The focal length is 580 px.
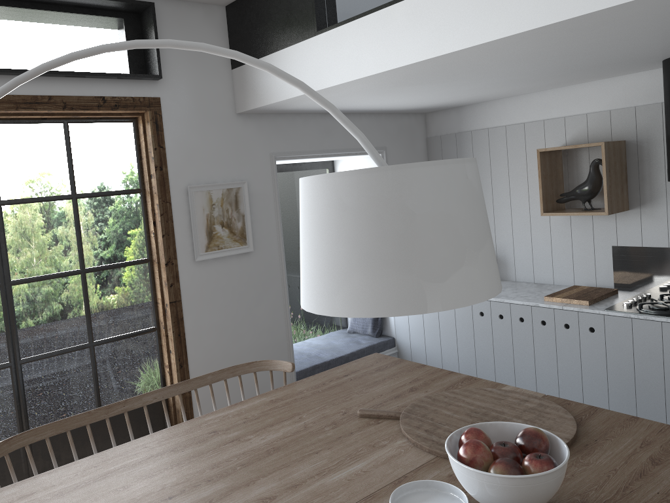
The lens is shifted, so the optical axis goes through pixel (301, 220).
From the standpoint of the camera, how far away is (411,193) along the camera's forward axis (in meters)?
1.11

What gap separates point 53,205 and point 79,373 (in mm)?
976

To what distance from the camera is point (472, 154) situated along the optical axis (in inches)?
182

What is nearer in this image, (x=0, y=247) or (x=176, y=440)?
(x=176, y=440)

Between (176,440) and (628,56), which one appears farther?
(628,56)

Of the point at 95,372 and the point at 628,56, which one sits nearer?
the point at 628,56

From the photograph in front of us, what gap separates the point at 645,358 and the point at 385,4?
7.91 ft

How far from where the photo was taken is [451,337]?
4289 mm

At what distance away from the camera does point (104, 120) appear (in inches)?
134

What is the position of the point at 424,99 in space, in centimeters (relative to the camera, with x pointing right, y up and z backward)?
(85, 84, -401)

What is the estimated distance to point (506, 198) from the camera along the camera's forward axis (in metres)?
4.44

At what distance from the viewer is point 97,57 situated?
338 cm

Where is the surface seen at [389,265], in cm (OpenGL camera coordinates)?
(17, -9, -111)

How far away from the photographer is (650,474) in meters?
1.65

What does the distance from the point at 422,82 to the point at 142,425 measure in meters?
2.63

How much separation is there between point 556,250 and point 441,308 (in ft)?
11.3

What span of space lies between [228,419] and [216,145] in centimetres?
191

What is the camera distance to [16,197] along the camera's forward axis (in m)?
3.12

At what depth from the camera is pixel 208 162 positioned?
12.1 ft

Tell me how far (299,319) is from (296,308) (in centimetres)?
10

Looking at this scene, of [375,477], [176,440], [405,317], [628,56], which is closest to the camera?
[375,477]

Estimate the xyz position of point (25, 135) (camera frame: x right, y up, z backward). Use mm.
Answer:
(-1506, 461, -3154)

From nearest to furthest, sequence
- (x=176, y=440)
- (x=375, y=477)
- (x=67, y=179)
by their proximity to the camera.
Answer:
1. (x=375, y=477)
2. (x=176, y=440)
3. (x=67, y=179)
